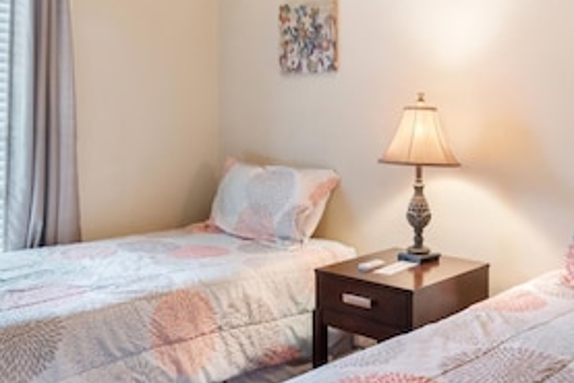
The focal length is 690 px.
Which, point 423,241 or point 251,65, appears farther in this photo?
point 251,65

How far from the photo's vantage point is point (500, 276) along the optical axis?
2.70 m

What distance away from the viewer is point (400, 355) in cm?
164

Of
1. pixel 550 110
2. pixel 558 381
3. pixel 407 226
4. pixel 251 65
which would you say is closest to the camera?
pixel 558 381

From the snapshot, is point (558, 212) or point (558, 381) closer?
point (558, 381)

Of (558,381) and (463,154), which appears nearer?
(558,381)

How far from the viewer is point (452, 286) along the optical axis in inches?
96.7

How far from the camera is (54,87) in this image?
9.44 ft

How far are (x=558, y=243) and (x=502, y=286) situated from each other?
291 millimetres

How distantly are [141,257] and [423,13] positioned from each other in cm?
152

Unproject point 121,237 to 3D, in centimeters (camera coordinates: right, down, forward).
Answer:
(-79, 21, 326)

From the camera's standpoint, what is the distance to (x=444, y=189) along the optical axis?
9.26ft

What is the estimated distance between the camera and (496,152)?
2.64 m

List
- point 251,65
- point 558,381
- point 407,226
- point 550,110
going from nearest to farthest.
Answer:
point 558,381 → point 550,110 → point 407,226 → point 251,65

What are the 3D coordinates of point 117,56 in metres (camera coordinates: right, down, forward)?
(-0.83, -0.66, 3.24)

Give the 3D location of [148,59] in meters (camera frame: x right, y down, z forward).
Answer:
(-0.70, -0.67, 3.36)

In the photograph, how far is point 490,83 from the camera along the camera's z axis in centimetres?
263

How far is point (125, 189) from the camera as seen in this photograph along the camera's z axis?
3.34m

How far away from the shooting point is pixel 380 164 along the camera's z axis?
3029 millimetres

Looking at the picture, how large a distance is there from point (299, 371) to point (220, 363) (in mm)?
509

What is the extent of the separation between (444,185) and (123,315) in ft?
4.54

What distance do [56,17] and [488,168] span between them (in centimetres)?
190

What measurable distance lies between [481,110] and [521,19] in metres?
0.37
